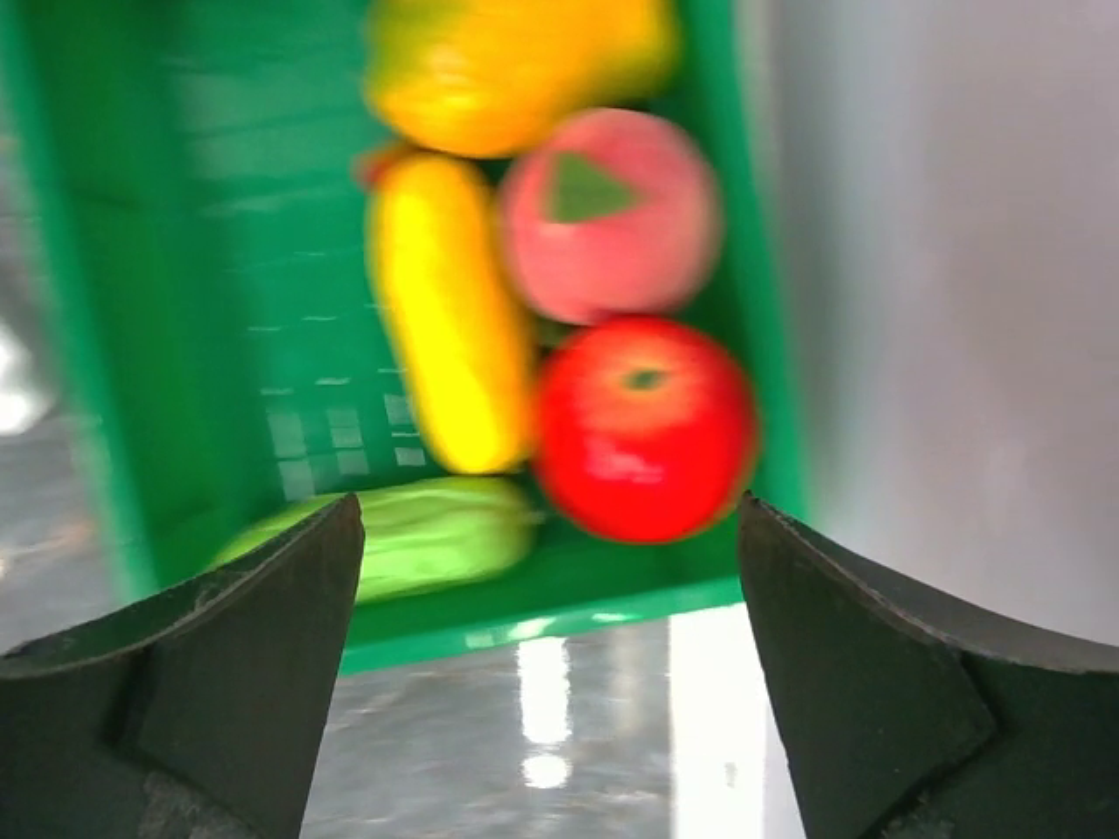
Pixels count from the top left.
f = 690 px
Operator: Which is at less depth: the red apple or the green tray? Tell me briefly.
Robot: The red apple is nearer.
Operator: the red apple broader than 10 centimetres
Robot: no
